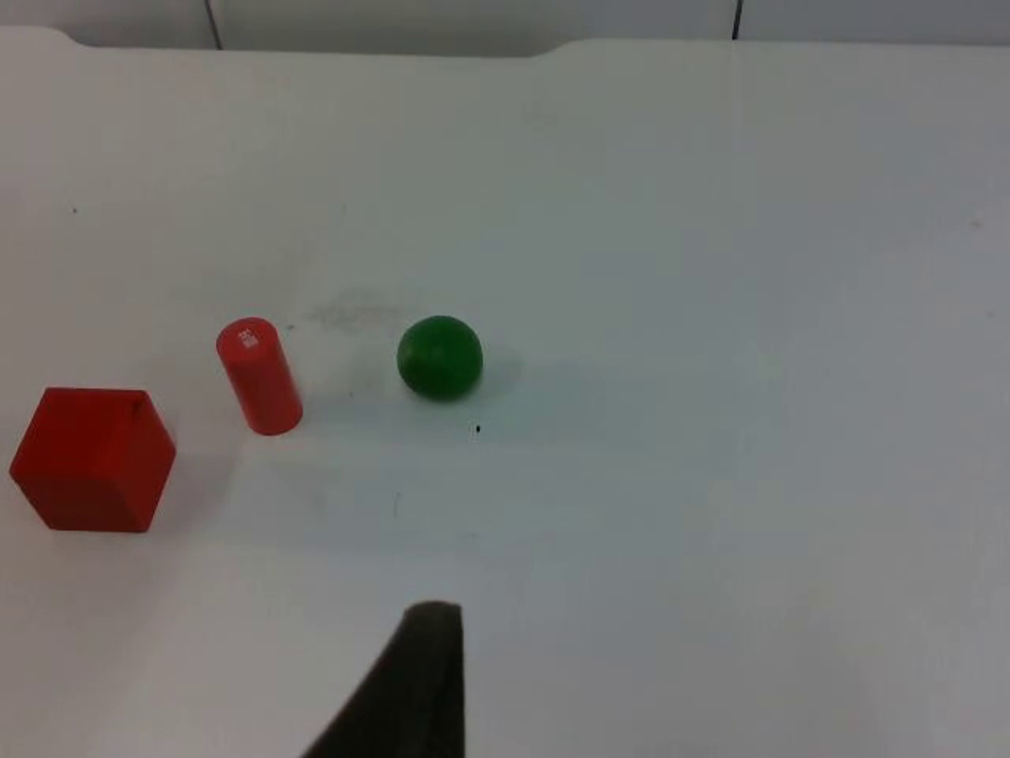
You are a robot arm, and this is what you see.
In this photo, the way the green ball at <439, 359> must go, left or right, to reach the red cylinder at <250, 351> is left.
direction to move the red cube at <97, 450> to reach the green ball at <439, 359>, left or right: right
